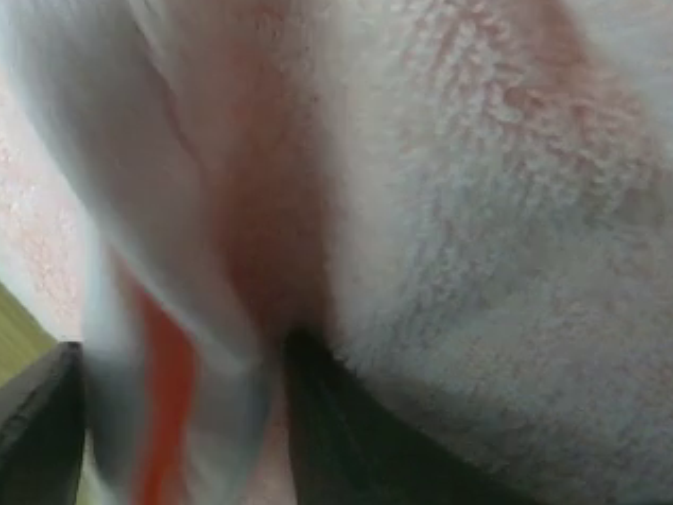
**Question:** Judging from the image, how far is the spot at (x=502, y=406) from the spot at (x=344, y=253) in inches?
**Answer:** Around 1.3 inches.

**Question:** The spot at (x=344, y=253) is how far from the camera in inches?
**Answer:** Around 4.9 inches.

**Question:** What depth does the camera see the spot at (x=226, y=242) at in inches?
**Answer:** Around 5.1 inches.

**Question:** Need depth of the spot at (x=427, y=90) from the camera. I need it in inches.
**Answer:** Around 4.0 inches.

